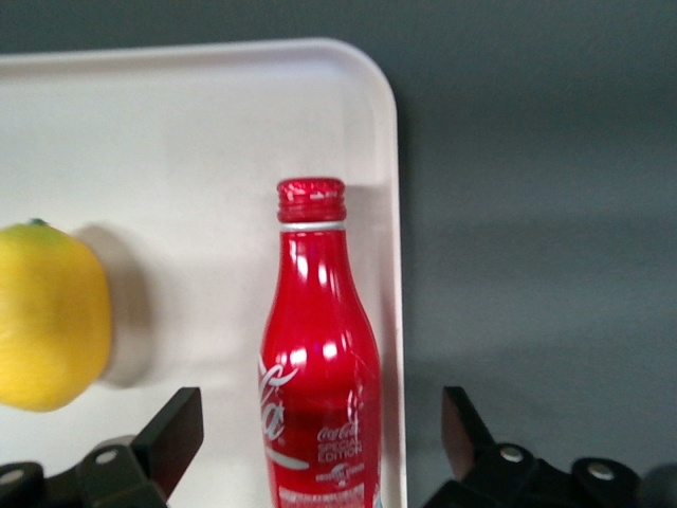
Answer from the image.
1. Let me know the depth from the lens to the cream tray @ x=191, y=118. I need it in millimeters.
196
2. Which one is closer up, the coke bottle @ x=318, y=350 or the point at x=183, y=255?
coke bottle @ x=318, y=350
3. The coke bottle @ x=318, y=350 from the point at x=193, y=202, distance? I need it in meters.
0.099
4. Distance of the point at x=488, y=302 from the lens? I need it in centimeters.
20.2
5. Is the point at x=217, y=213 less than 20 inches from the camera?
Yep
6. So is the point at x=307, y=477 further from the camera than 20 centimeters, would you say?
Nope
